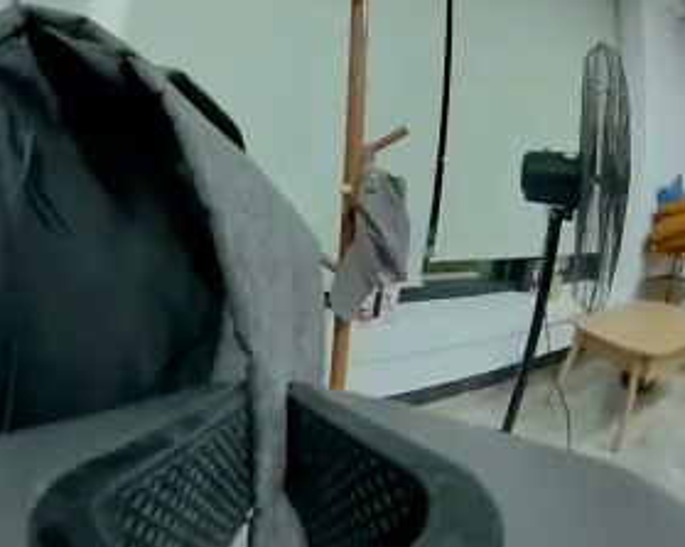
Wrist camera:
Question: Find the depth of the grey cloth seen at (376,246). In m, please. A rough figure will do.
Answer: 0.62

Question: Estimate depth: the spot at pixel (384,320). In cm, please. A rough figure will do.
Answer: 162

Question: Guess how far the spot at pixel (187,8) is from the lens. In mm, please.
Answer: 972

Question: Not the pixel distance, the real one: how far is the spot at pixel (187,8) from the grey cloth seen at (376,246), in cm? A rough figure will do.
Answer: 108

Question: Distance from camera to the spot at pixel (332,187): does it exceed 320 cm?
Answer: nope

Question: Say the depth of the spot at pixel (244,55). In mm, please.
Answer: 1112

